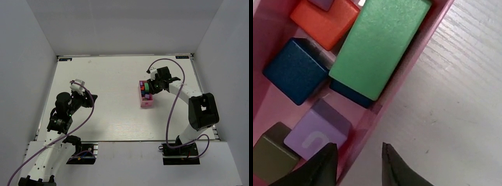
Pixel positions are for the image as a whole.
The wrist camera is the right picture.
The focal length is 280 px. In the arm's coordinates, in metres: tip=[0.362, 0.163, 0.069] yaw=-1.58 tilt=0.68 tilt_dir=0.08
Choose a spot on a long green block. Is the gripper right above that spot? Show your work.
Long green block: pixel (379, 32)
Spot straight below the gripper: (364, 136)
Error right in the picture ~ 0.009 m
Error up in the picture ~ 0.060 m
Picture right, in the arm's axes = (cos(yaw), sin(yaw)) = (cos(-1.58), sin(-1.58)) = (-0.009, -1.000)
Picture up, in the arm's axes = (-sin(yaw), cos(yaw)) = (1.000, -0.009)
Move = error right * picture right + error up * picture up = 0.009 * (-0.009, -1.000) + 0.060 * (1.000, -0.009) = (0.060, -0.010) m
Goal = tip + move = (0.362, 0.163) + (0.060, -0.010) = (0.422, 0.153) m
Length of the move = sqrt(0.060**2 + (-0.010)**2) = 0.061 m
Lined up (within 0.02 m)? 0.061 >= 0.02, so no
